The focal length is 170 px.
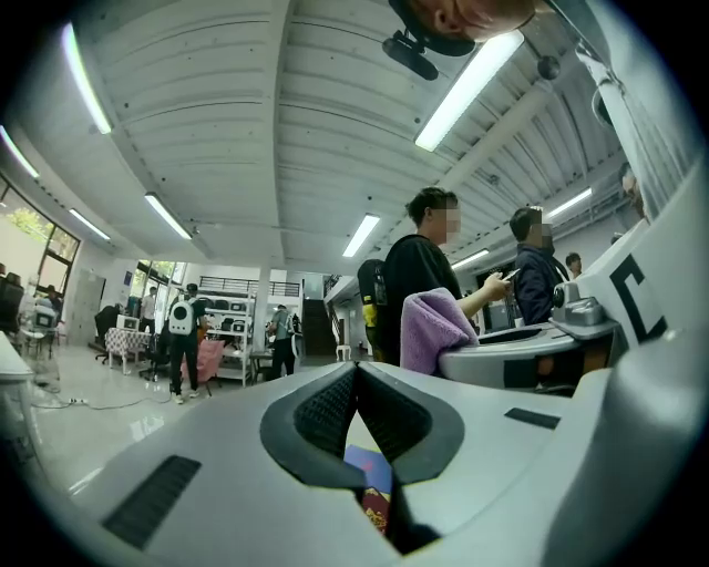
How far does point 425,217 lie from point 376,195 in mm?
2120

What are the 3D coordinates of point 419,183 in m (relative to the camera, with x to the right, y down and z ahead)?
(1.002, -1.525, 2.303)

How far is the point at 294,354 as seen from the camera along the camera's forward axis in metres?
2.997

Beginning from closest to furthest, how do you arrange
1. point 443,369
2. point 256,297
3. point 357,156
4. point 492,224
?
point 443,369, point 357,156, point 492,224, point 256,297

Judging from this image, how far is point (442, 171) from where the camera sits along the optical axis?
2038mm

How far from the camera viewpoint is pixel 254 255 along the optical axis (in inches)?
157.67

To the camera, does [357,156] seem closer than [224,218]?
Yes

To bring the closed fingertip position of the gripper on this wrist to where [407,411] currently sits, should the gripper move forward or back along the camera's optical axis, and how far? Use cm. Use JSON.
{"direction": "back", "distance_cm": 4.9}

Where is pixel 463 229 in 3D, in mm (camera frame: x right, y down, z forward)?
(2556, -1204, 3453)

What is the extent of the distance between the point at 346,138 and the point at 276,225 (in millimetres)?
2000

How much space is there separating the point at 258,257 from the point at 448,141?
4.710m

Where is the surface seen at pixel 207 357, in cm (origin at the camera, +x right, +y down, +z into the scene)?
(-274.9, 143.0, 236.6)

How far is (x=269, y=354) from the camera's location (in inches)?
122.64

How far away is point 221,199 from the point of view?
2219mm

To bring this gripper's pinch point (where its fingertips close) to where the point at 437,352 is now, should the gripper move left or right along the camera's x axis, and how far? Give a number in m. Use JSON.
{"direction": "right", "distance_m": 0.059}

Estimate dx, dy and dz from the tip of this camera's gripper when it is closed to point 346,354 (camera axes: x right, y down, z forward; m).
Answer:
(-0.303, 2.447, 5.243)

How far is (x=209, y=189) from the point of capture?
197.5 centimetres

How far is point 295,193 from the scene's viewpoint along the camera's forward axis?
2.433 metres

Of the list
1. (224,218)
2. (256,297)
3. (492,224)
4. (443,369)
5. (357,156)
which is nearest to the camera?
(443,369)

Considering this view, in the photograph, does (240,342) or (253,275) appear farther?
(253,275)

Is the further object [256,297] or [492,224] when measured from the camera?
[256,297]

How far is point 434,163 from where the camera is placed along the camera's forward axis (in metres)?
1.927

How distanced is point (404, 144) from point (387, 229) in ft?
6.289

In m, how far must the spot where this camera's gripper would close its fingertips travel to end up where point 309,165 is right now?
2.561

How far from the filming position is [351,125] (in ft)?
4.861

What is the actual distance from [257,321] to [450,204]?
173.00 inches

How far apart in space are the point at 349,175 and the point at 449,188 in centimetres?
148.9
